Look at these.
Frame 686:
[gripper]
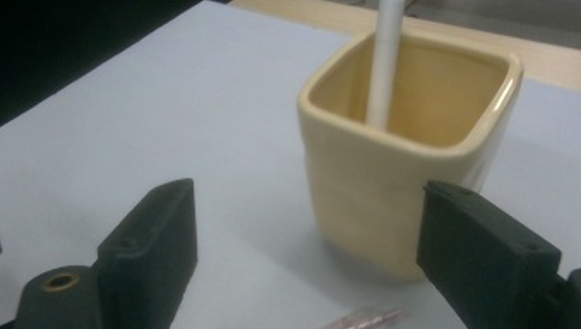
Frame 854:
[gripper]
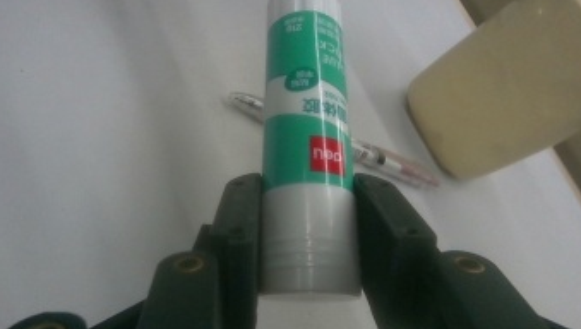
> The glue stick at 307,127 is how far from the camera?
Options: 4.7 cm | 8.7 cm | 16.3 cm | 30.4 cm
8.7 cm
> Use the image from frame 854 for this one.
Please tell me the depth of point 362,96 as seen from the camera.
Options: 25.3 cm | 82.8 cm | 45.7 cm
25.3 cm
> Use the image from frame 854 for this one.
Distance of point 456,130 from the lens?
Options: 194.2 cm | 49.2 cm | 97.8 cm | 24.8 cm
24.8 cm
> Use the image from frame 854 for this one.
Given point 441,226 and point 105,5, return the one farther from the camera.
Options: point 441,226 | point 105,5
point 441,226
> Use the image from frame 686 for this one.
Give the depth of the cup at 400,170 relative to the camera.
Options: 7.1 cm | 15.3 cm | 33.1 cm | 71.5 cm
15.3 cm
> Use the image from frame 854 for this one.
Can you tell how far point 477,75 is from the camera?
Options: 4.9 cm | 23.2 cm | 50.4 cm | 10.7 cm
23.2 cm
